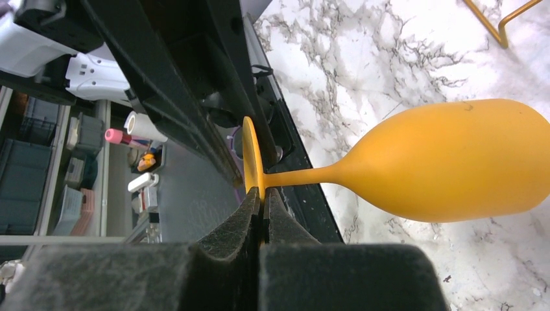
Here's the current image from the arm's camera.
1. Find the distance between the point at 463,46 and the camera. Use centimeters. No need to be exact.
31
2. Find the distance between the point at 347,18 and the camera. Use centimeters. No need to be exact.
44
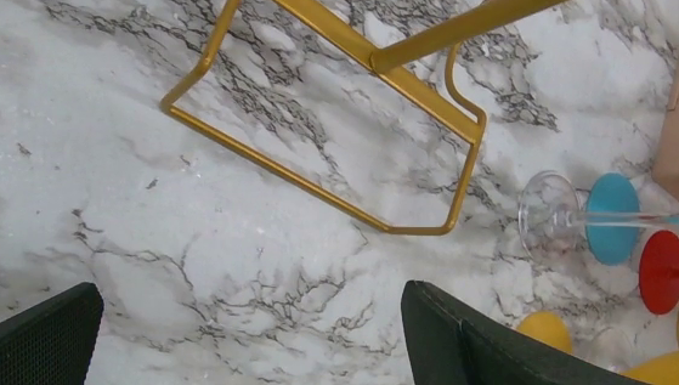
3. Find the distance between the point at 16,252 and the camera. Use centimeters. No need to be exact.
20
4. Find the distance between the point at 51,159 and the camera. Use centimeters. No need to be exact.
21
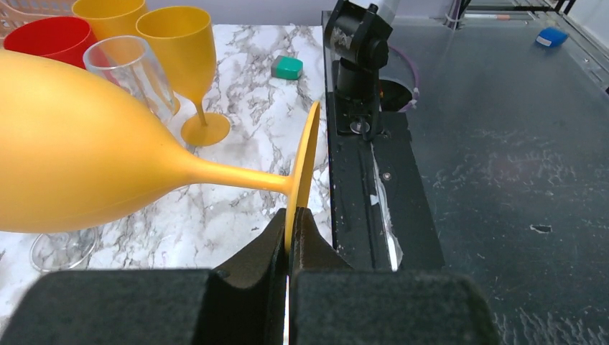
5. Find the distance between the point at 150,182 and the camera. Use centimeters. No need to be exact.
13
6. Find the distance between the point at 279,30 and the camera. Use centimeters. No need to be exact.
69
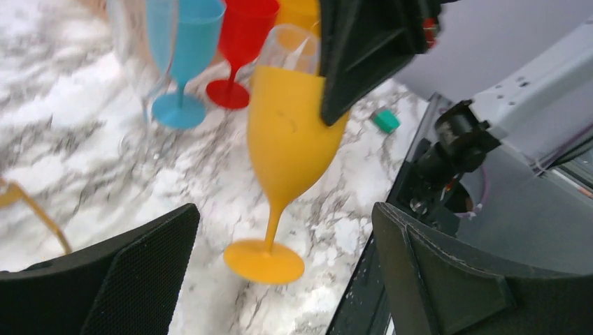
7. Find the distance between the point at 491,155 and the camera. Use centimeters. No need to be exact.
68
8. Find the distance between the point at 350,100 and the camera. Use centimeters. No need to be exact.
21
